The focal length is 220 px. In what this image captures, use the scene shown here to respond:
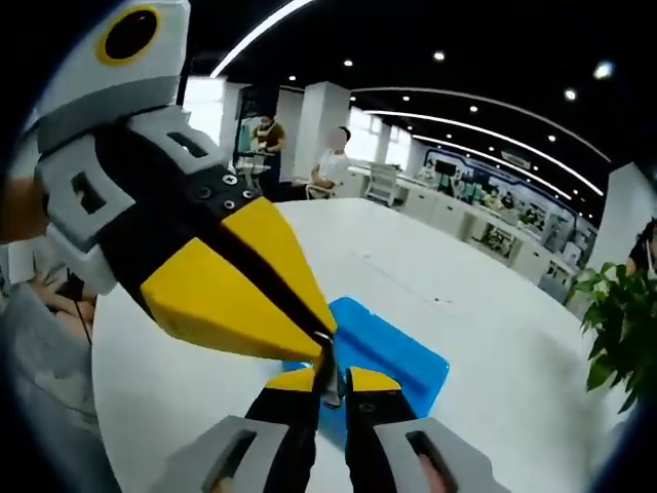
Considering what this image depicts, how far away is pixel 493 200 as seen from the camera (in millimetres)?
3788

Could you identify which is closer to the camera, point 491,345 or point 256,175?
point 491,345

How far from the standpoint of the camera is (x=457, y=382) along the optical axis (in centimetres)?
23.9

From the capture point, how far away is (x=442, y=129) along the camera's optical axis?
4278 mm

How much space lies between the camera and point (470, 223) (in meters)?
2.53

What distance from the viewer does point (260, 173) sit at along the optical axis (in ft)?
6.82

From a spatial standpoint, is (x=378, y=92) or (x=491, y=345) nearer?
(x=491, y=345)

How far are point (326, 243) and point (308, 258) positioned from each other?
96 millimetres

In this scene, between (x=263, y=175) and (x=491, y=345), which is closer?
(x=491, y=345)

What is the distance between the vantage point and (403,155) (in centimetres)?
539.1

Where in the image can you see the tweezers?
(326, 371)

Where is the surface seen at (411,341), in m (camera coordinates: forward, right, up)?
(0.237, 0.096, -0.100)

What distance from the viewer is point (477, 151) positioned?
415.5cm

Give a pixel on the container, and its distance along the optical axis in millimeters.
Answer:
(395,359), 253 millimeters

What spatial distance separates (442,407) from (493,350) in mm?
185

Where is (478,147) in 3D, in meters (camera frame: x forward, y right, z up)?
(4.085, 3.806, 2.905)

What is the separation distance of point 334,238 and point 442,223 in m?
2.20

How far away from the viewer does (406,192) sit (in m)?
2.73

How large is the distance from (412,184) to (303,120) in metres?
2.33
